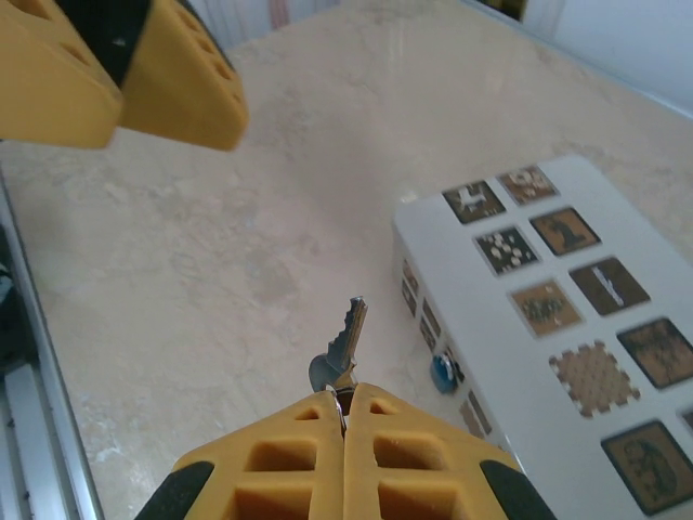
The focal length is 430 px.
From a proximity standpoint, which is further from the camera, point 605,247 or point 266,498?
point 605,247

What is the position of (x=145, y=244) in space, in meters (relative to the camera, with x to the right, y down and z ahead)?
(-0.210, -0.014, 0.449)

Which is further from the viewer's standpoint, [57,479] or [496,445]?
[57,479]

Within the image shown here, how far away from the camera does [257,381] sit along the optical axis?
0.357 meters

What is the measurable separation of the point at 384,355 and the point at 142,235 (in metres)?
0.289

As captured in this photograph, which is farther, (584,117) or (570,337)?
(584,117)

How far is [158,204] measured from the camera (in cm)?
48.1

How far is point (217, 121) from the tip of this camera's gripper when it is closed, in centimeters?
12.8

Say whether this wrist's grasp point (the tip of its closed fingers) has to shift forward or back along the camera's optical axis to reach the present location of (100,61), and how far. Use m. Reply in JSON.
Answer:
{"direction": "forward", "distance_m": 0.081}

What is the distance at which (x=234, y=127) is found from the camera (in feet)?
0.557

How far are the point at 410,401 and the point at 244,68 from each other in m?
0.523

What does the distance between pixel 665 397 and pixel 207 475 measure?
28.3 cm

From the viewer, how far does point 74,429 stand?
345 millimetres

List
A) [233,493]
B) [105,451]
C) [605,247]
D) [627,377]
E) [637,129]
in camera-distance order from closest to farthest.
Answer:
[233,493]
[627,377]
[605,247]
[105,451]
[637,129]

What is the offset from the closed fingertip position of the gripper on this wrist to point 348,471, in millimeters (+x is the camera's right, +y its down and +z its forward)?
(0, -3, -32)

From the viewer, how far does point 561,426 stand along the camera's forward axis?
9.56 inches

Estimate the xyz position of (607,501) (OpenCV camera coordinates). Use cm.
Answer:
(13.8, 12.7, 22.1)

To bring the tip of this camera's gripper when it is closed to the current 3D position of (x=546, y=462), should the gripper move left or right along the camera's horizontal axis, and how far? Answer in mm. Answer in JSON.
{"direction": "right", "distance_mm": 111}

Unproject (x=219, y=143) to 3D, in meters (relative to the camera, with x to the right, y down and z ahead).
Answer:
(-0.051, -0.046, 0.173)

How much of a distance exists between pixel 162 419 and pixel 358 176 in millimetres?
311

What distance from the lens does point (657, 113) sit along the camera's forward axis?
0.509m

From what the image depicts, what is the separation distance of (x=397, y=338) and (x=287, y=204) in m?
0.194

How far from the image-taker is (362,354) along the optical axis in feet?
1.194

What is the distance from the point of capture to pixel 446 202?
0.344m

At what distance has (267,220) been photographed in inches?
17.95

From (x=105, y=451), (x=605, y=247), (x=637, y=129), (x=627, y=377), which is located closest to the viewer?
(x=627, y=377)
